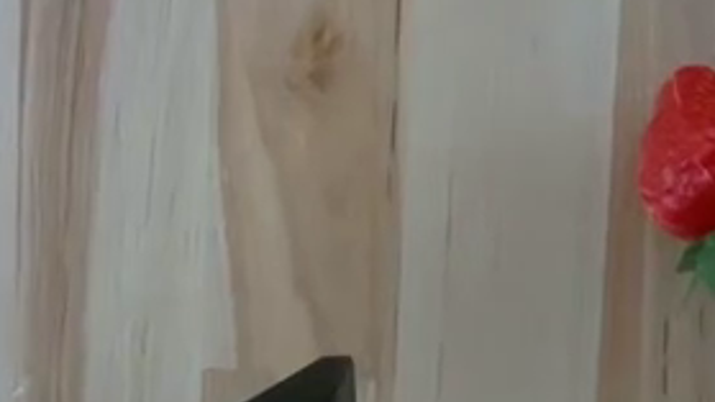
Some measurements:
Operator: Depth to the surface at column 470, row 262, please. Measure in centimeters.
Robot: Approximately 17.9 cm
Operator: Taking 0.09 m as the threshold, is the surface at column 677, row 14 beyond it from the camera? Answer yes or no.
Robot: Yes
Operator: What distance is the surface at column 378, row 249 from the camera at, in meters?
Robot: Approximately 0.183 m
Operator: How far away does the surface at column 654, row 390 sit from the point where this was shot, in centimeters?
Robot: Approximately 17.0 cm
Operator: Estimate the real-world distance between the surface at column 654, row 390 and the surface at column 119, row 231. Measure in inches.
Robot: Approximately 4.9 in
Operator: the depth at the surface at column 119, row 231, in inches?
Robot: Approximately 7.7 in
